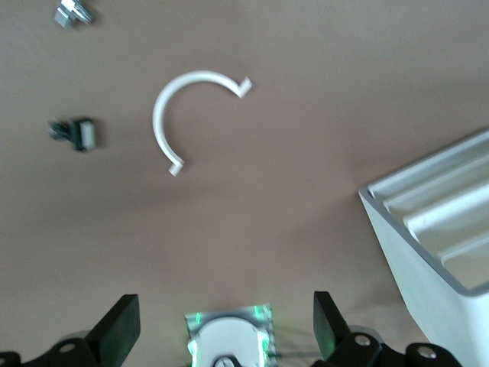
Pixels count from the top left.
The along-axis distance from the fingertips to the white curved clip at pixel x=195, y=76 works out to 304 mm.
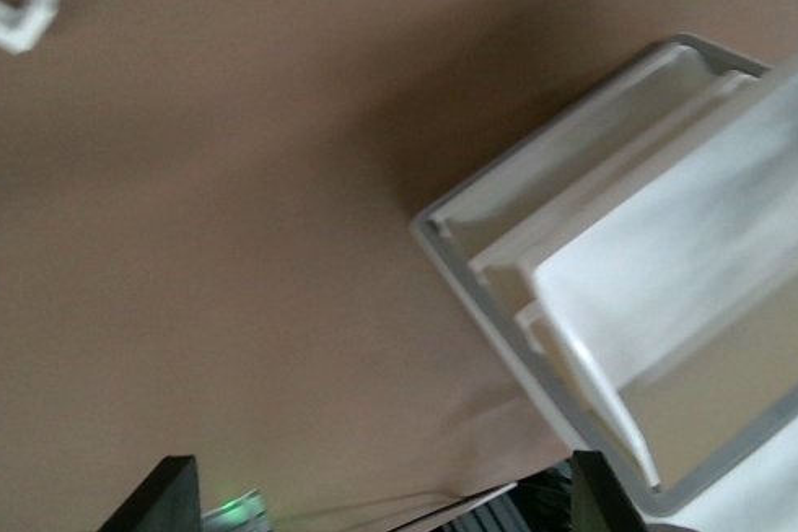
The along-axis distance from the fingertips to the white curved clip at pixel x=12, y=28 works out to 144 mm.
